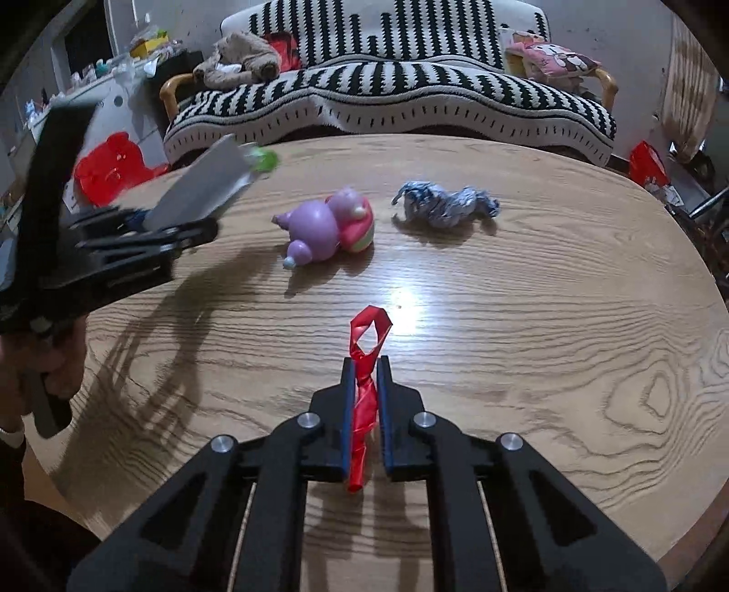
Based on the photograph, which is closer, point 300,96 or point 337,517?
point 337,517

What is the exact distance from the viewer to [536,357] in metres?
0.153

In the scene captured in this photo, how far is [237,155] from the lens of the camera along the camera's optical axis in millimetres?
160

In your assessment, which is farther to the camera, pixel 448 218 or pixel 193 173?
pixel 448 218

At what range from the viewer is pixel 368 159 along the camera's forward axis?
31.4cm

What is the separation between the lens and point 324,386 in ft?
0.509

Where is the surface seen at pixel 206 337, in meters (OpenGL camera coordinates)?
(-0.117, -0.029, -0.180)

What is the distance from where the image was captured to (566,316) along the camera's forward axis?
16.7 cm

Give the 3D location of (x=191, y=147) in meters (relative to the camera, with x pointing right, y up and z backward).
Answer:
(-0.618, 0.532, -0.739)

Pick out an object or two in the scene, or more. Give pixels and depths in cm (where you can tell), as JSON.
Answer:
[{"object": "striped black-and-white sofa", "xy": [387, 91], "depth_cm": 62.3}, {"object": "twisted red wrapper", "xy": [367, 360], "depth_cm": 12.2}, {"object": "red plastic stool", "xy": [114, 164]}, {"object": "crumpled blue-and-white wrapper", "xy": [444, 205], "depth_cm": 20.1}]

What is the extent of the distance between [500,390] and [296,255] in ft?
0.520

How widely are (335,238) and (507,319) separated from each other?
0.133 m

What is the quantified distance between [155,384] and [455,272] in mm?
242

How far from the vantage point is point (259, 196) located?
0.935ft

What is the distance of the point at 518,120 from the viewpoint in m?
0.610

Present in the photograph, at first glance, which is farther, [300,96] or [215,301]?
[300,96]

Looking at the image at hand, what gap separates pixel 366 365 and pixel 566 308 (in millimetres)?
160

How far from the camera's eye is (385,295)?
0.624ft
